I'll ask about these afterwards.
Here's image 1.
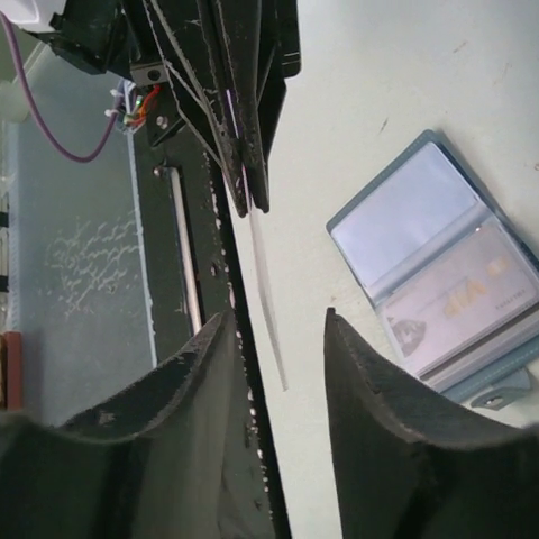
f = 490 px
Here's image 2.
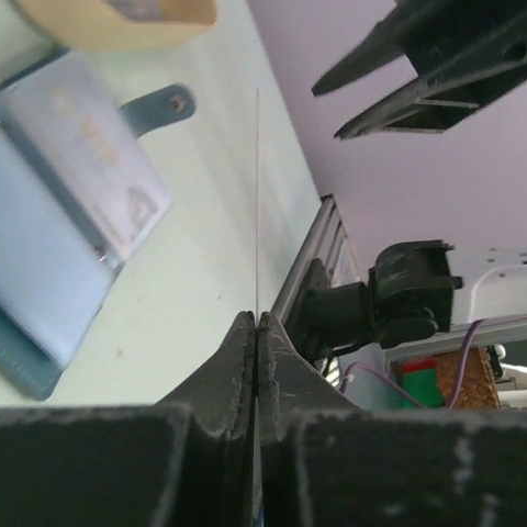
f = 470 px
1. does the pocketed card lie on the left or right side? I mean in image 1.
right
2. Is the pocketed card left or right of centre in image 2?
left
